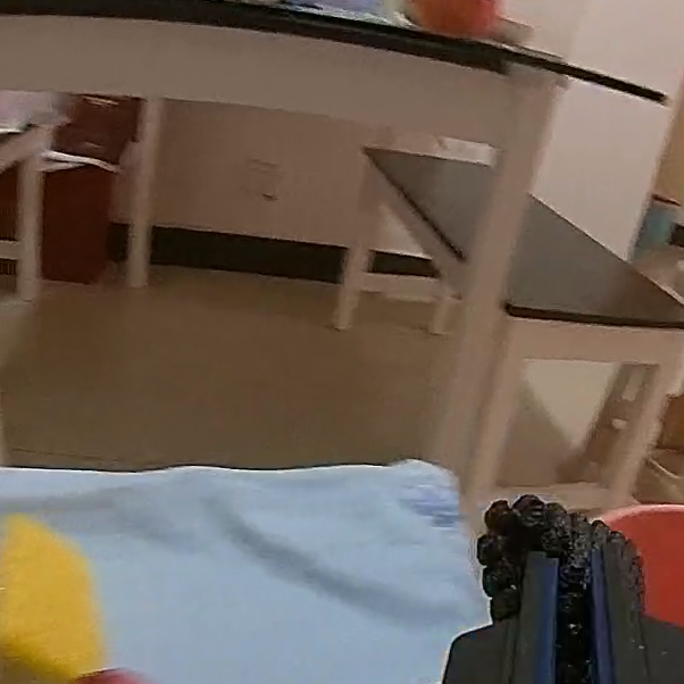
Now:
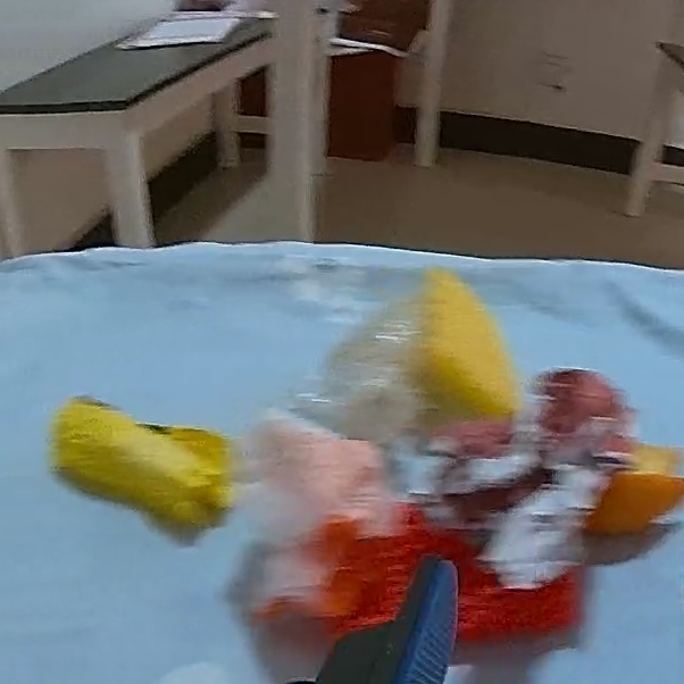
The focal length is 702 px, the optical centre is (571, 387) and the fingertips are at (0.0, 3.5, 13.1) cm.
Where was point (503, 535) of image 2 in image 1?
out of view
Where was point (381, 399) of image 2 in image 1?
out of view
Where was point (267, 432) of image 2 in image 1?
out of view
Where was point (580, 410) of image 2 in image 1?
out of view
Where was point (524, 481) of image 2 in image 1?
out of view
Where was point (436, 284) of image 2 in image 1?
[18, 537]
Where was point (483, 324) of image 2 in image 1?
[70, 575]
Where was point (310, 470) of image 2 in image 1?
out of view
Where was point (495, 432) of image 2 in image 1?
out of view
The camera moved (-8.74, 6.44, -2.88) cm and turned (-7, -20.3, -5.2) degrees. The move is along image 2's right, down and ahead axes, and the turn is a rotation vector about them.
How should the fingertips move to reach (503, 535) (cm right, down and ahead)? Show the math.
Match in image 1: out of view, so can't triangulate
Estimated depth ≈ 20.9 cm
Right of the camera = (x − centre x) × depth / focal length = (503 − 571) × 20.9 / 702 = -2.0 cm
Down from the camera = (y − centre y) × depth / focal length = (535 − 387) × 20.9 / 702 = 4.4 cm
From the fingertips = (right, down, depth) − fingertips = (-2.0, 4.4, 20.9) − (0.0, 3.5, 13.1) = (-2.0, 0.9, 7.8) cm
Between the fingers? no
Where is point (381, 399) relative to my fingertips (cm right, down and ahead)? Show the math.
Match in image 1: out of view, so can't triangulate
Estimated depth ≈ 27.6 cm
Right of the camera ≈ -7.7 cm
Down from the camera ≈ 0.5 cm
From the fingertips = (right, down, depth) − fingertips = (-7.7, 0.5, 27.6) − (0.0, 3.5, 13.1) = (-7.7, -3.0, 14.5) cm
Between the fingers? no
